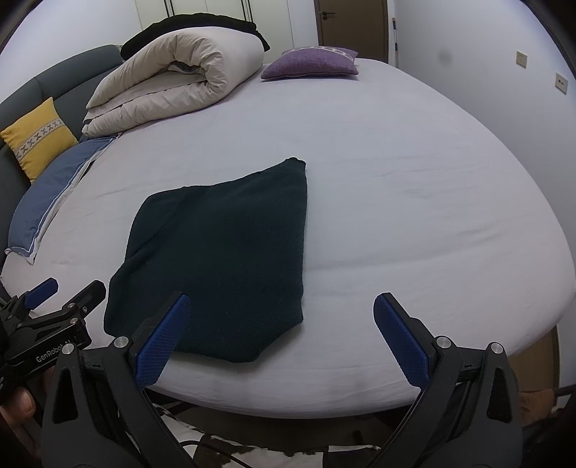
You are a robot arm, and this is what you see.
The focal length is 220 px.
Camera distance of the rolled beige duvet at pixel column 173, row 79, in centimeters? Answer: It's roughly 54.8 centimeters from the lens.
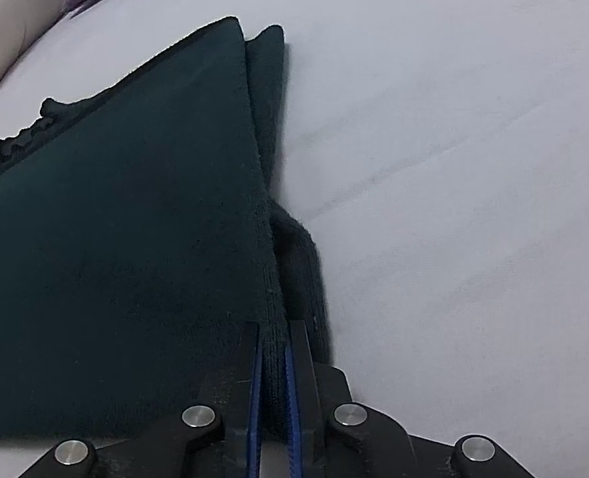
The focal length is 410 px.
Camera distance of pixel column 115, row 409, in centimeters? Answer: It's roughly 13.6 centimeters from the lens.
